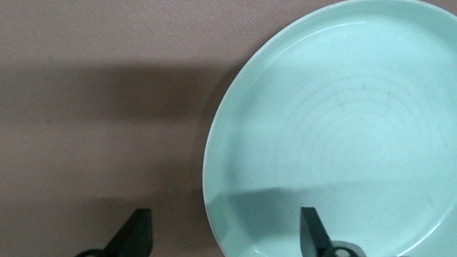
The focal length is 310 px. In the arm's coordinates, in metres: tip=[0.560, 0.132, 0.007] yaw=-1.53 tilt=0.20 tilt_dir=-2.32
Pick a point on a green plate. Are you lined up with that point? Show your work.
Green plate: pixel (359, 117)
Spot straight below the gripper: (224, 214)
Offset right in the picture ≈ 0.080 m
Offset up in the picture ≈ 0.048 m
Picture right, in the arm's axes = (cos(yaw), sin(yaw)) = (cos(-1.53), sin(-1.53)) = (0.041, -0.999)
Picture up, in the arm's axes = (-sin(yaw), cos(yaw)) = (0.999, 0.041)
Move = offset right * picture right + offset up * picture up = 0.080 * (0.041, -0.999) + 0.048 * (0.999, 0.041) = (0.051, -0.078) m
Goal = tip + move = (0.560, 0.132) + (0.051, -0.078) = (0.611, 0.054) m
Length of the move = sqrt(0.051^2 + (-0.078)^2) = 0.093 m
Lined up (within 0.02 m)? 0.093 >= 0.02, so no
